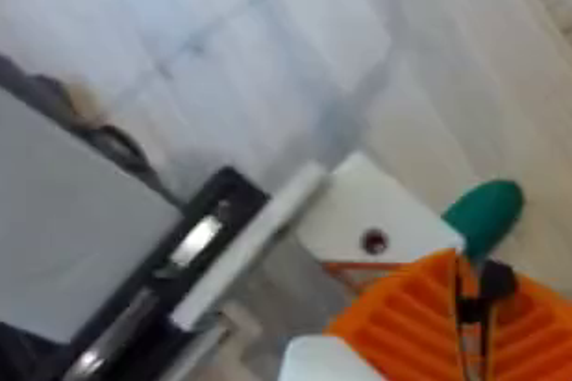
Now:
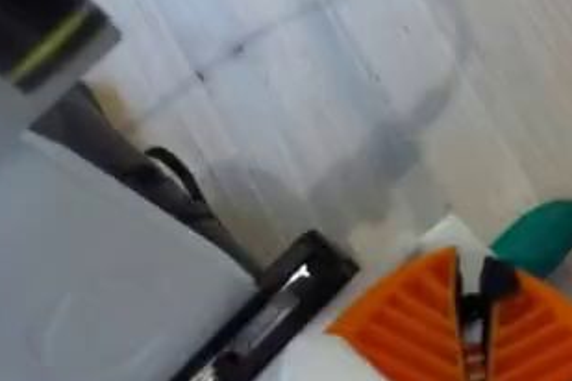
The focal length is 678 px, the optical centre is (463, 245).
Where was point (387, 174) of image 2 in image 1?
[335, 159]
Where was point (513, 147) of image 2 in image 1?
[453, 132]
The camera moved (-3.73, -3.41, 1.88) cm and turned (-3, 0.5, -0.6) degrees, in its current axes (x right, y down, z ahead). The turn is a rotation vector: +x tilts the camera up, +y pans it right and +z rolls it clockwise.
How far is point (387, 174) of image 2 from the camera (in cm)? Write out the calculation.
Same point in image 1: (335, 159)
Lens distortion: small
Without the rotation = (335, 159) rotated by (3, -0.5, 0.6) degrees = (329, 121)
Parallax in x = 329 − 387 = -58 px
Pixels from centre = 329 − 463 = -134 px
Depth = (focal length × move right − pixels from centre × move ahead) ÷ parallax = (678 × (-3.73) − (-134) × 1.88) ÷ (-58) = (-2528.94 − (-251.92)) ÷ (-58) = -2277.02 ÷ (-58) = 39.3 cm
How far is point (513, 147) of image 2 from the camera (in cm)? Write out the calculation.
Same point in image 1: (453, 132)
Lens distortion: small
Without the rotation = (453, 132) rotated by (3, -0.5, 0.6) degrees = (448, 95)
Parallax in x = 448 − 513 = -65 px
Pixels from centre = 448 − 463 = -15 px
Depth = (focal length × move right − pixels from centre × move ahead) ÷ parallax = (678 × (-3.73) − (-15) × 1.88) ÷ (-65) = (-2528.94 − (-28.2)) ÷ (-65) = -2500.74 ÷ (-65) = 38.5 cm
